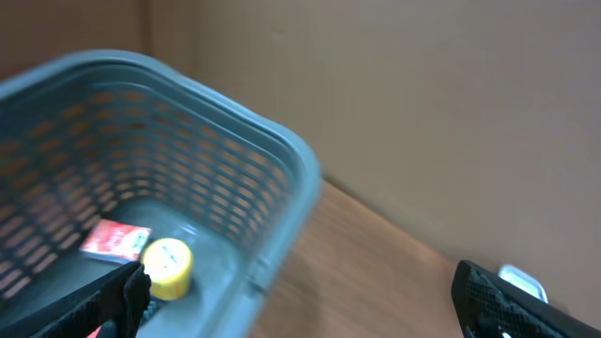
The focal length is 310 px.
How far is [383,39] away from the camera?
0.478 m

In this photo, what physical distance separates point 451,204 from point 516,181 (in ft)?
0.399

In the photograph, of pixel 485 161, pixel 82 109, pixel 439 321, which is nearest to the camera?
pixel 82 109

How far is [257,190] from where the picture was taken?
38.8 cm

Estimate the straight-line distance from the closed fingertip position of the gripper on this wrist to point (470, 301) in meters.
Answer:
0.050

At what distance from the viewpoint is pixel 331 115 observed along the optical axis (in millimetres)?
610

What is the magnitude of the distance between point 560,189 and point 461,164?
14.6cm

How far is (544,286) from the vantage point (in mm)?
602

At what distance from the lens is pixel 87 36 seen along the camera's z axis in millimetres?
455

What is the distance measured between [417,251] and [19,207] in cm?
65.4

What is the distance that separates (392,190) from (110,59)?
0.540m

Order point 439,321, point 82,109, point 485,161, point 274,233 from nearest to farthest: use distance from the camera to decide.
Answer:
1. point 274,233
2. point 82,109
3. point 485,161
4. point 439,321

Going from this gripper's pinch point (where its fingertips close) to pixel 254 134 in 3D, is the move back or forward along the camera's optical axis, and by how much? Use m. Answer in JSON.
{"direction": "forward", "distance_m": 0.250}

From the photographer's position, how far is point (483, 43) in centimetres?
41.8

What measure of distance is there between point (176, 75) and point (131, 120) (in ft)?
0.318

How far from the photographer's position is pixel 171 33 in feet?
1.932

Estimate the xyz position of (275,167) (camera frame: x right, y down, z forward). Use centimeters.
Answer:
(-2.9, -0.3, 35.3)

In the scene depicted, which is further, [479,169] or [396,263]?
[396,263]

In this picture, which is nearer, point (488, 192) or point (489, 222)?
point (488, 192)

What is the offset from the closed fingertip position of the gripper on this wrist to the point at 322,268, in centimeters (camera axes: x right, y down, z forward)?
(4.1, 14.9, 46.7)

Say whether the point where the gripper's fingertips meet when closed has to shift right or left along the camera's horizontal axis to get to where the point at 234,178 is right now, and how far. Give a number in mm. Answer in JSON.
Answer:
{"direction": "left", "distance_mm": 87}

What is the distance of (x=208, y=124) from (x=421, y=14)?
337mm

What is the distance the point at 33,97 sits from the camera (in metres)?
0.292

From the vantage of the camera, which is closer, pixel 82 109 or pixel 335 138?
pixel 82 109

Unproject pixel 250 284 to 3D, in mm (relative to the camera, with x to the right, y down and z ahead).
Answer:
(-39, 87, 231)

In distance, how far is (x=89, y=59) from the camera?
1.077ft

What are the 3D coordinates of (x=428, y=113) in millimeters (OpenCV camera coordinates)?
(216, -96, 514)
